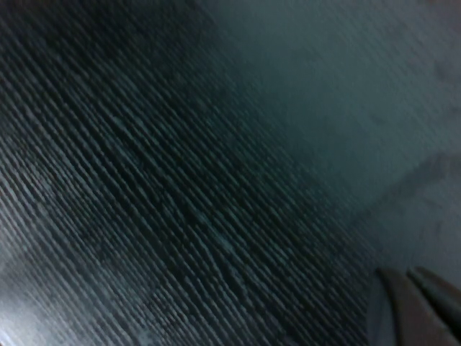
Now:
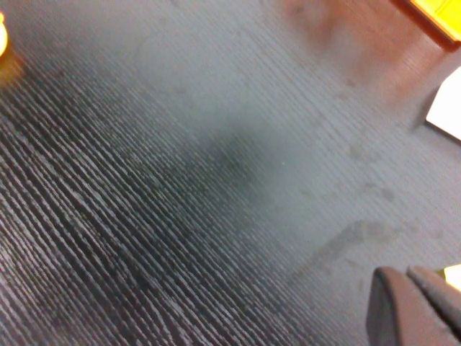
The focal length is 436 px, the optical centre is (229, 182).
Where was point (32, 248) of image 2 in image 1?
[72, 177]
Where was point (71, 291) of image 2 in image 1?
[116, 224]
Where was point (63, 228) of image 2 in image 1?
[104, 156]
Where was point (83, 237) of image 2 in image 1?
[125, 167]
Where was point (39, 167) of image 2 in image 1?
[76, 88]
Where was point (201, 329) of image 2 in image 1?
[253, 269]
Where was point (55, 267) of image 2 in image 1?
[98, 198]
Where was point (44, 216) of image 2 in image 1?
[84, 143]
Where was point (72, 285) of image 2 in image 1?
[116, 217]
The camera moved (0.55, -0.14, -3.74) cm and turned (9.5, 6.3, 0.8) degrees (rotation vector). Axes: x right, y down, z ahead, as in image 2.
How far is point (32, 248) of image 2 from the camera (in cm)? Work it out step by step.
Match in image 1: (72, 177)
Lens distortion: small
Without the rotation = (72, 177) rotated by (-9.5, -6.3, -0.8) degrees = (13, 254)
Parallax in x = 13 - 32 = -19 px
Pixels from centre = 13 - 229 = -216 px
Depth = (focal length * move right - pixels from centre * move ahead) / parallax = (436 * 0.55 - (-216) * (-3.74)) / (-19) = (239.8 - 807.84) / (-19) = -568.04 / (-19) = 29.9 cm
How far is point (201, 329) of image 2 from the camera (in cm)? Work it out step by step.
Match in image 1: (253, 269)
Lens distortion: small
Without the rotation = (253, 269) rotated by (-9.5, -6.3, -0.8) degrees = (207, 348)
Parallax in y = 348 - 329 = 19 px
Pixels from centre = 348 - 182 = 166 px
Depth = (focal length * move down - pixels from centre * move ahead) / parallax = (436 * (-0.14) - 166 * (-3.74)) / 19 = (-61.04 - (-620.84)) / 19 = 559.8 / 19 = 29.5 cm
